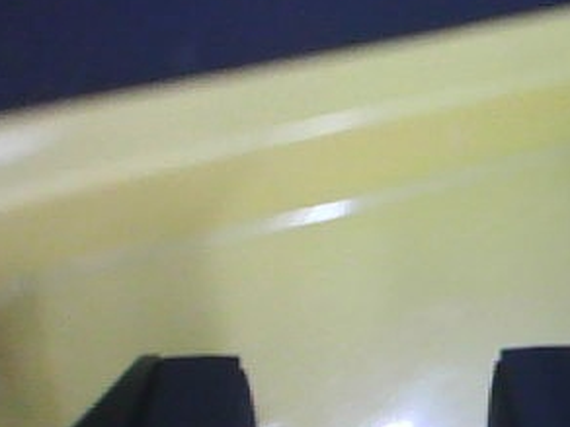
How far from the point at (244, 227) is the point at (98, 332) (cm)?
3.7 centimetres
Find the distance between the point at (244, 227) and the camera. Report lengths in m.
0.208 metres
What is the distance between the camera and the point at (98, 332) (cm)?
20.0 centimetres
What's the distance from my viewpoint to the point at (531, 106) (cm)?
20.3 centimetres
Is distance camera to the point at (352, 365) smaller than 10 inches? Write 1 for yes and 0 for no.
1
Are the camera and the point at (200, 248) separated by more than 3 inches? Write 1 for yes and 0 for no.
1
